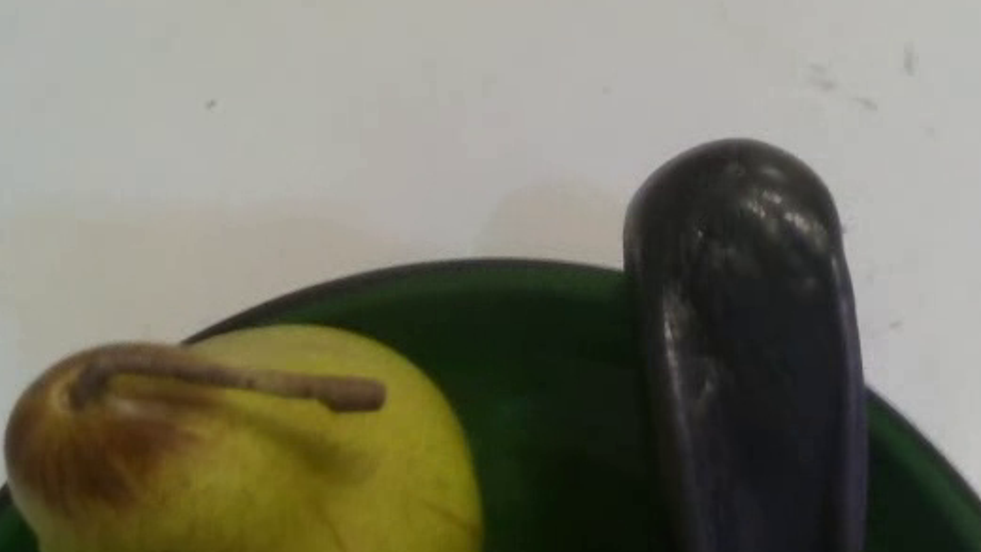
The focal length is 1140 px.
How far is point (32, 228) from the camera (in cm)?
29.4
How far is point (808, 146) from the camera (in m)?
0.305
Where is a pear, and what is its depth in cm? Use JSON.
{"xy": [255, 524], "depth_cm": 17.6}
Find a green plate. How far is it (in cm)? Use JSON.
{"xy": [558, 524], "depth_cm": 25.2}
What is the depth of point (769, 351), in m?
0.165
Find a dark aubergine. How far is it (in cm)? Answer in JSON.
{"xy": [754, 432], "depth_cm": 16.5}
